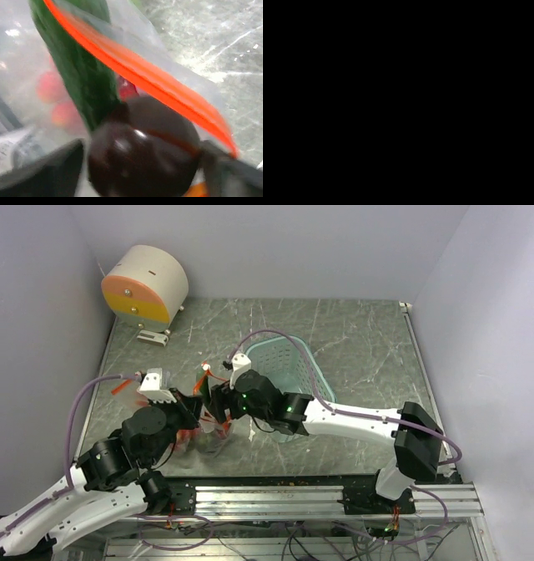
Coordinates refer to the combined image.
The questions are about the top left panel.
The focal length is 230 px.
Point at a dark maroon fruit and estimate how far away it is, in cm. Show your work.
Pixel: (135, 153)
Opposite edges: (104, 122), (183, 194)
Span in the image = √((183 − 104)² + (194 − 122)²) = 107 px
Physical span ≈ 6.1 cm
Depth = focal length × physical span / span in the image = 230 × 6.1 / 107 = 13.1 cm
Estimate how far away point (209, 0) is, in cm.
33.8
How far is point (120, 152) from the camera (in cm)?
12.2
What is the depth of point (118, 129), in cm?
12.6
